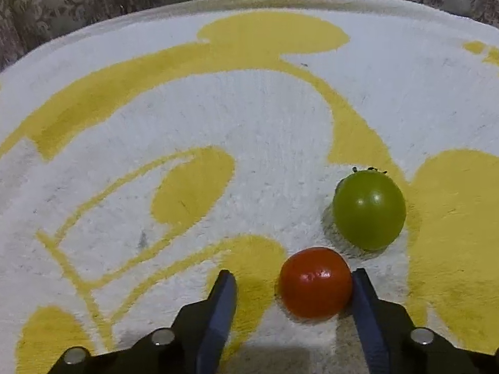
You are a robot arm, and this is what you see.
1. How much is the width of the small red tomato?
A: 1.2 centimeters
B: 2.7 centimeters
B: 2.7 centimeters
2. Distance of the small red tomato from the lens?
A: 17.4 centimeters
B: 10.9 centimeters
B: 10.9 centimeters
